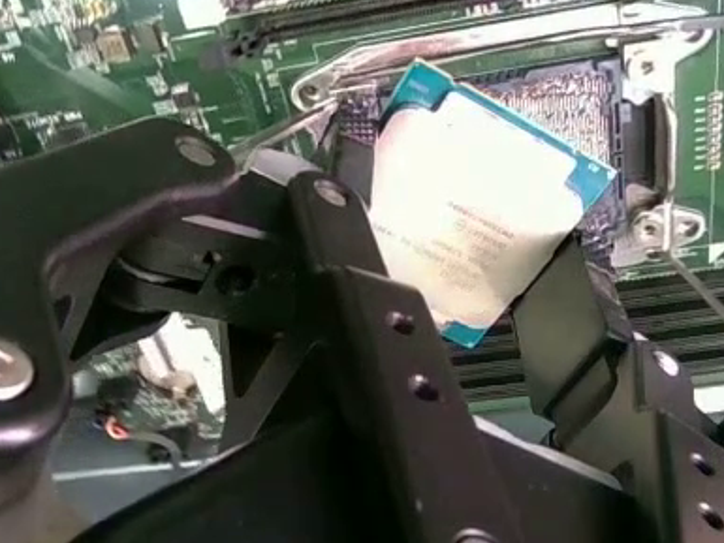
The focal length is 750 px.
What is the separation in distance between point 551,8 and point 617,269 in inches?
3.10

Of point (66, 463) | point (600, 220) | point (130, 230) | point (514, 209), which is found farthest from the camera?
point (66, 463)

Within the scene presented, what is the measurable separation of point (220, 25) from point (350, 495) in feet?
0.410

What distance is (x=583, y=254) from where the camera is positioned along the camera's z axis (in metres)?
0.142

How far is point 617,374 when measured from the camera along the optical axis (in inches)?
4.64

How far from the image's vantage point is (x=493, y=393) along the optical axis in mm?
240

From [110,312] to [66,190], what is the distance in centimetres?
2.1

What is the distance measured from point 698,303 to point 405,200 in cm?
11.7

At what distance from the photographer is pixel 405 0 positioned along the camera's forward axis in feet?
0.562

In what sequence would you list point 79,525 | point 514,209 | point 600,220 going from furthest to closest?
1. point 600,220
2. point 514,209
3. point 79,525

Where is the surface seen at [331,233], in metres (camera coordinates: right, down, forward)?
(-0.004, -0.005, 0.101)

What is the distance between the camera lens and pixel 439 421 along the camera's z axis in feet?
0.243

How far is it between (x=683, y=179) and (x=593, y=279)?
3.02 inches

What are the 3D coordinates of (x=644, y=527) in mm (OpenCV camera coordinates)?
(32, 29, 82)

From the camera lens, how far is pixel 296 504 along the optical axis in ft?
0.222

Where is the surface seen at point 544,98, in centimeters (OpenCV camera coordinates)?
(4.5, -4.3, 18.1)

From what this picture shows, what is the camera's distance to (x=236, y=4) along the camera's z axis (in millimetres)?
166

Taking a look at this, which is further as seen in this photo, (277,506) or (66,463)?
(66,463)

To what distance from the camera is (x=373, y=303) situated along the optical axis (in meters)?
0.086

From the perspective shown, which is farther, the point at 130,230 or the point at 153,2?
the point at 153,2

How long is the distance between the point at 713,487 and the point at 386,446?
44 millimetres

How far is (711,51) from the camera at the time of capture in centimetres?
17.4

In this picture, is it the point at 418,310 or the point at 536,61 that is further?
the point at 536,61
